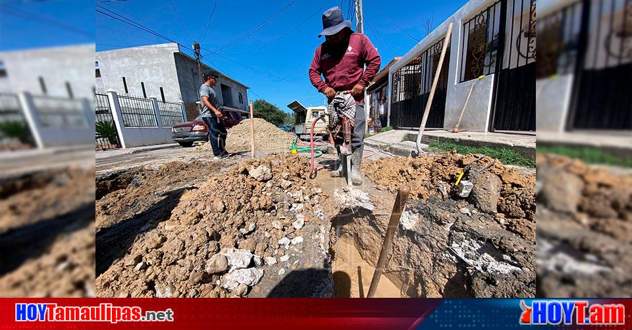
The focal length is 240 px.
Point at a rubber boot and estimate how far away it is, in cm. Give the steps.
Position in the image: (357, 165)
Edges: (355, 185), (359, 146)
Span in pixels = √((359 − 355)² + (185 − 146)²) = 39 px
Actual span ≈ 35.1 cm
Distance = focal length × actual span / span in pixels = 240 × 35.1 / 39 = 216.0 cm
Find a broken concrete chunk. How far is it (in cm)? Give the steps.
Position in the image: (241, 278)
Edges: (221, 282), (263, 273)
Span in pixels = √((263 − 221)² + (282 − 273)²) = 43 px
Actual span ≈ 24.8 cm
Distance = focal length × actual span / span in pixels = 240 × 24.8 / 43 = 138.4 cm
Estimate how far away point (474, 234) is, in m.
1.682
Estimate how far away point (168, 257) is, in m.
1.402
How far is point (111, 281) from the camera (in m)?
1.275
